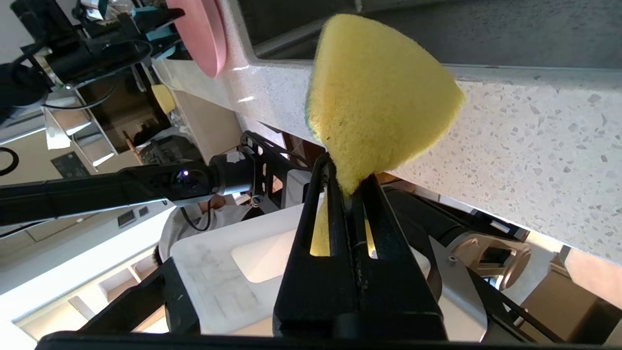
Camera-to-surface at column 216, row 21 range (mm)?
478

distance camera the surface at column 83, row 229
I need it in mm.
3469

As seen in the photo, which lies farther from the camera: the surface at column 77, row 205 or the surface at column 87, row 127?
surface at column 87, row 127

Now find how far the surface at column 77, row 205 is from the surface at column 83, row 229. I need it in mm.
3718

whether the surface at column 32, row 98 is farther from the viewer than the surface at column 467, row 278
yes

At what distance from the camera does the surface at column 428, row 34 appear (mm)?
318

